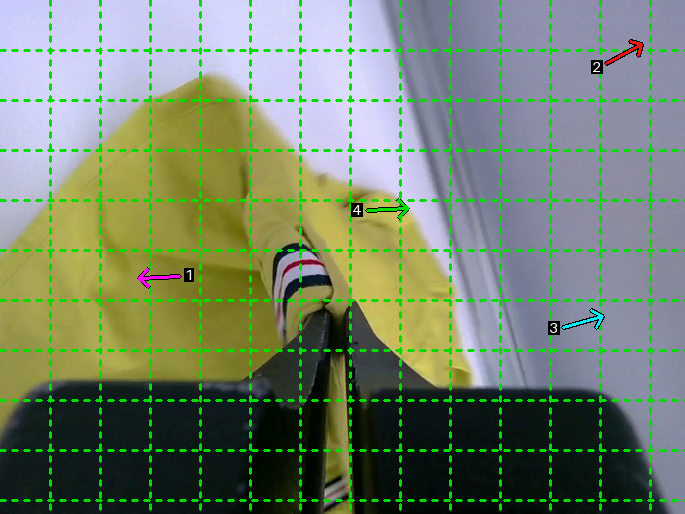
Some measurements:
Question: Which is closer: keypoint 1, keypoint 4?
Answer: keypoint 1

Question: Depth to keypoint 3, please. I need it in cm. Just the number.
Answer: 42.8

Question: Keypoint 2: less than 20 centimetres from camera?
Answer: Nope.

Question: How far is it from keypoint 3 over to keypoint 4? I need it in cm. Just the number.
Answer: 22.9

